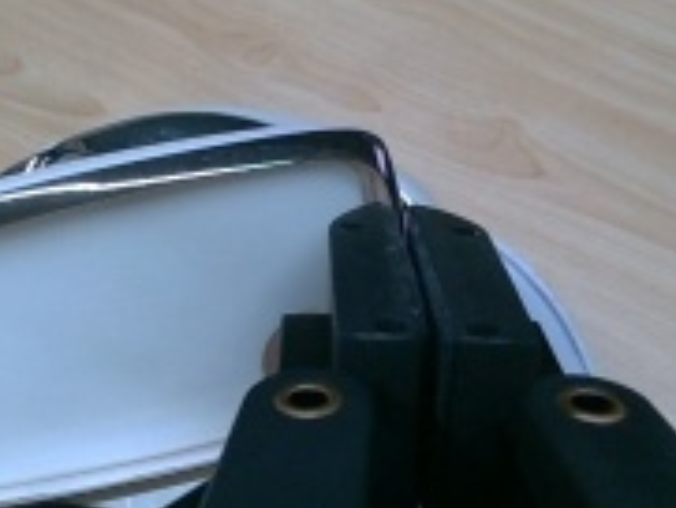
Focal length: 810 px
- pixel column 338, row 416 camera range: 7 cm.
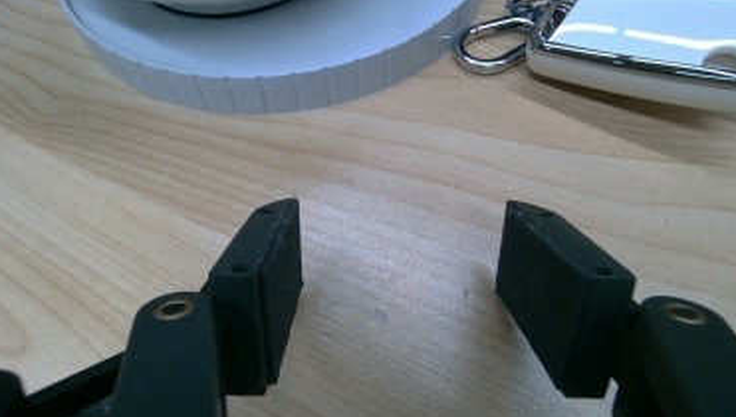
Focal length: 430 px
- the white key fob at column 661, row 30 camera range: 13 cm.
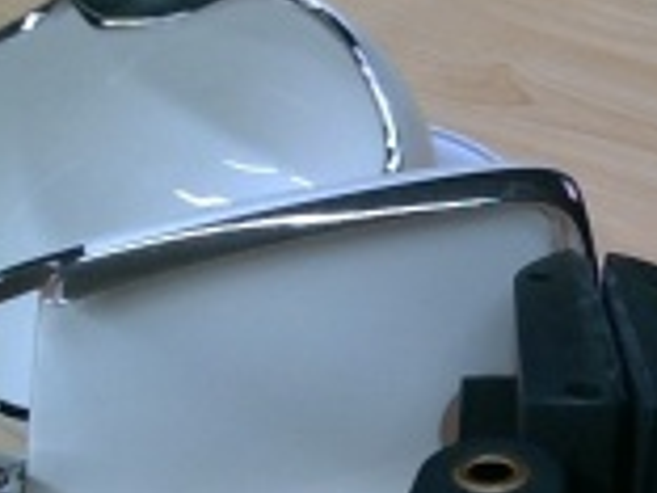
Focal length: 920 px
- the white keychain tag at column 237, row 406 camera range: 13 cm.
